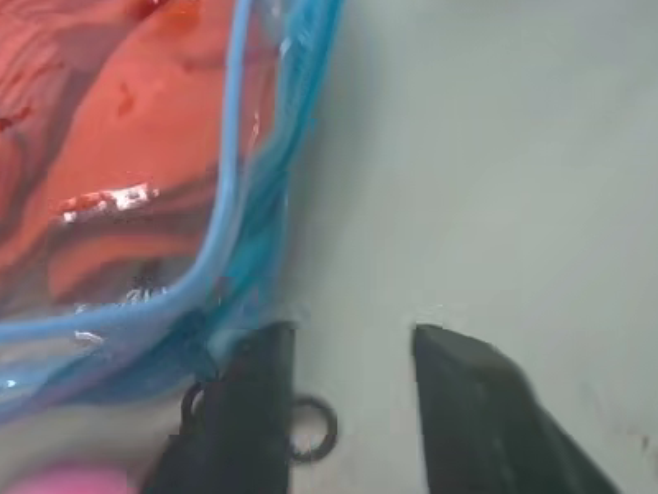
1. Depth check: which is nearer the camera, point (178, 461) or point (30, 201)?
Point (178, 461).
2. Depth check: which is nearer the camera, point (92, 125) or point (563, 461)?
Point (563, 461).
3. is point (23, 25) further away than 40 centimetres from cam
No.
4. What's the camera depth reading for point (380, 96), in cm?
18.2 centimetres.
5. does point (153, 7) sit further than 26 centimetres away from the lens
No.
6. How far is point (23, 25) from point (153, 7), in cm?
3.5 centimetres.
